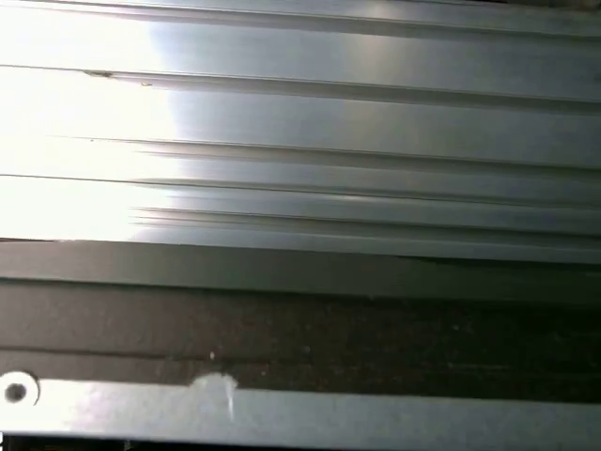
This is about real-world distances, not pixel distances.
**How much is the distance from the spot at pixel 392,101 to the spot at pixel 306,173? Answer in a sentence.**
From the spot at pixel 392,101 to the spot at pixel 306,173 it is 6.6 centimeters.

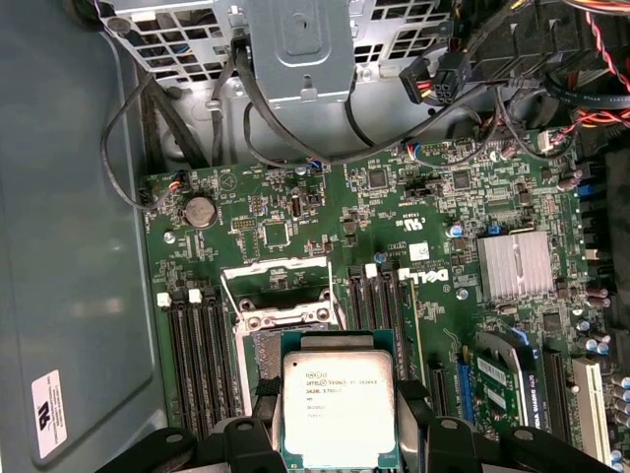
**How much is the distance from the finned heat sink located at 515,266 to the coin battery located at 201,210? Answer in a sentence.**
From the finned heat sink located at 515,266 to the coin battery located at 201,210 it is 21.4 centimeters.

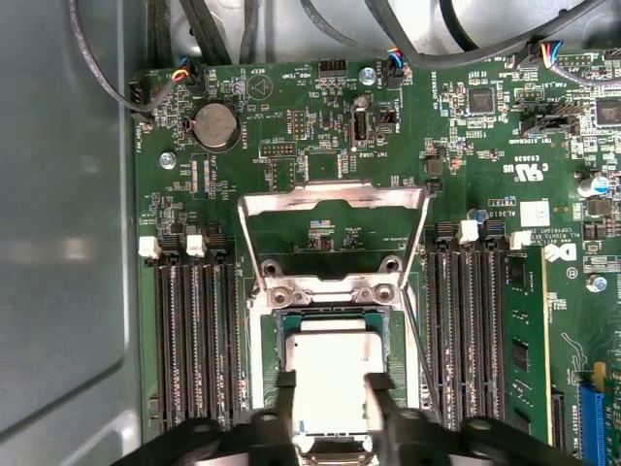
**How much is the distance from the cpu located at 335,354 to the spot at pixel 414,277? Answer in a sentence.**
From the cpu located at 335,354 to the spot at pixel 414,277 it is 5.0 centimeters.

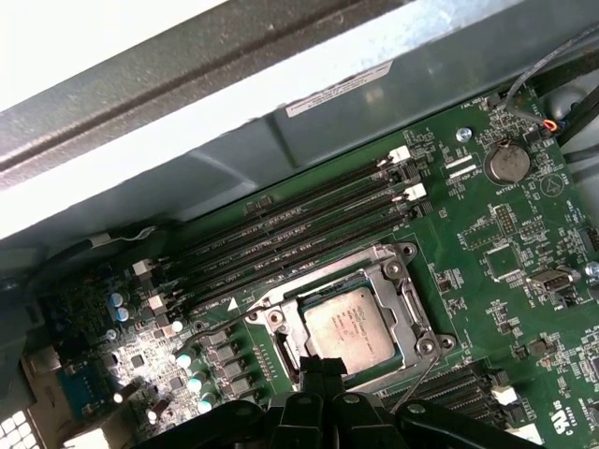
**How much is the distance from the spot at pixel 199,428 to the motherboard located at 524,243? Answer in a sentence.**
From the spot at pixel 199,428 to the motherboard located at 524,243 it is 18.7 centimeters.

